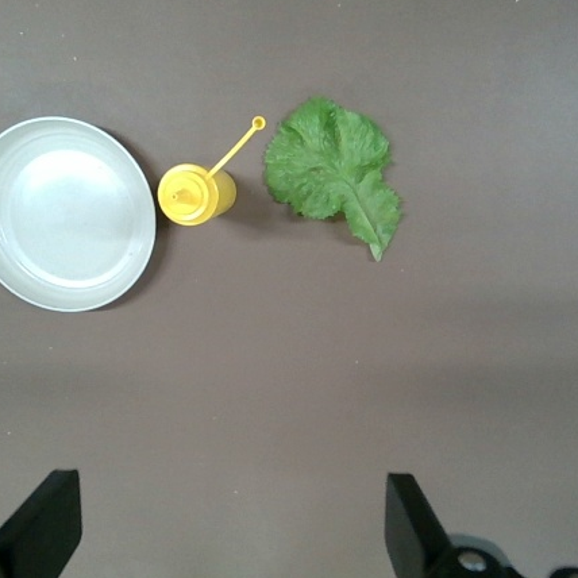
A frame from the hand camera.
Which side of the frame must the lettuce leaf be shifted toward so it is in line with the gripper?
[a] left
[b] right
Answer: [a]
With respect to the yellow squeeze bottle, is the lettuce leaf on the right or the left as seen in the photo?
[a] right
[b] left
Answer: [a]
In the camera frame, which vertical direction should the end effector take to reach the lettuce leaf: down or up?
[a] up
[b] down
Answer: [a]
